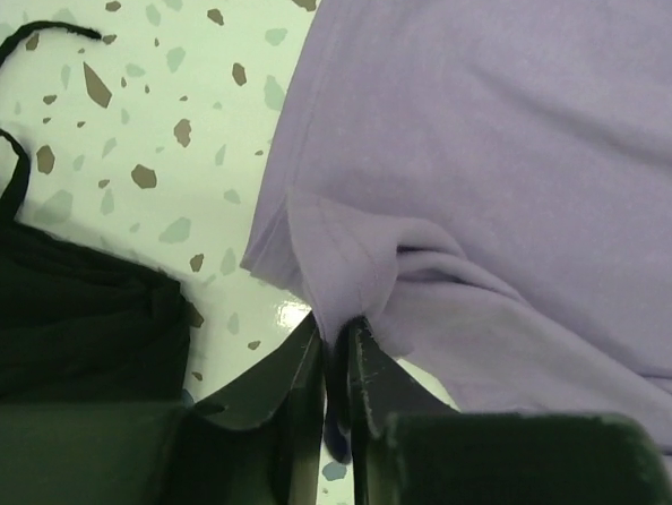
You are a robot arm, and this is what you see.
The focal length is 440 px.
Project the fingertip-to-purple cloth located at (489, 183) vector onto the approach axis: how long is it? [inches]
~4.1 inches.

Please say if the purple cloth is on the left or right of the tool.
Right.

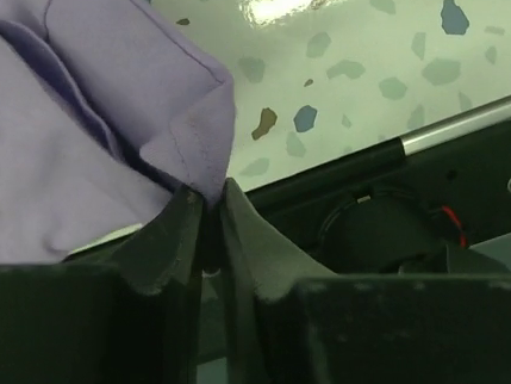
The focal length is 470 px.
Project the fingertip-to-purple cloth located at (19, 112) vector onto the approach axis: how long is it? [inches]
~3.0 inches.

Please say if the purple cloth is on the left or right of the tool.
Left.

